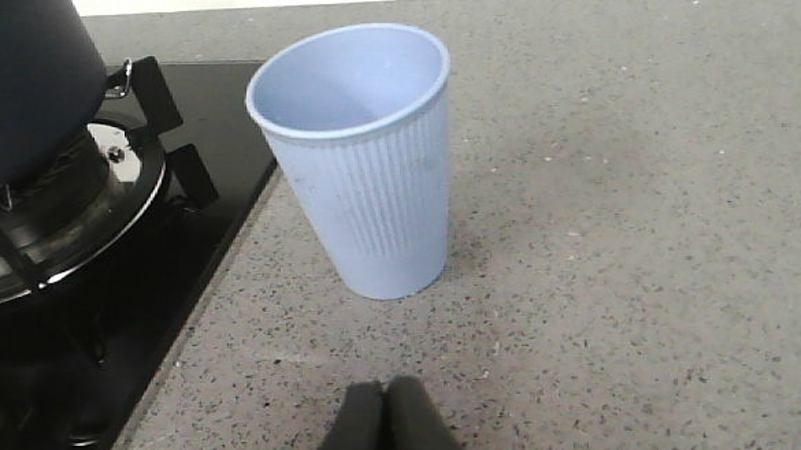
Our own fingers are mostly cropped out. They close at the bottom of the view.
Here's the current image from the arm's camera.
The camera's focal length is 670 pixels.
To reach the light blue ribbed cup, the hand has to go left.
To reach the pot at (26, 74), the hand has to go left.
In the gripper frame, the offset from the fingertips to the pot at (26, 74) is 6.7 inches to the left, 1.4 inches up and 9.2 inches forward.
